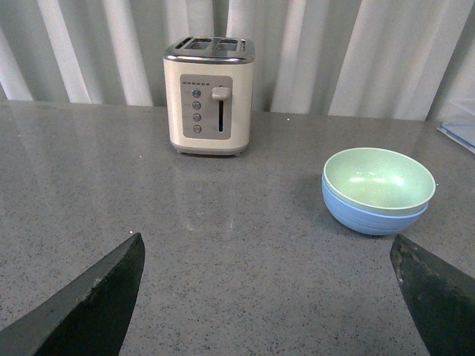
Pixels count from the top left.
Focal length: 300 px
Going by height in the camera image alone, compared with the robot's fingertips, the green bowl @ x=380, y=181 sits higher.
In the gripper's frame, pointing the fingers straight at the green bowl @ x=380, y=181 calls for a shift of 203 mm right and 148 mm down.
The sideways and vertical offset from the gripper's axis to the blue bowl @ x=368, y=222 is 147 mm right and 147 mm down.
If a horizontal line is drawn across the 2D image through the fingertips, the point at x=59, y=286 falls below it.
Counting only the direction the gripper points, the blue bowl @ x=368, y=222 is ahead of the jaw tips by 201 mm.
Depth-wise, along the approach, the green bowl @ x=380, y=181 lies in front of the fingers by 301 mm.
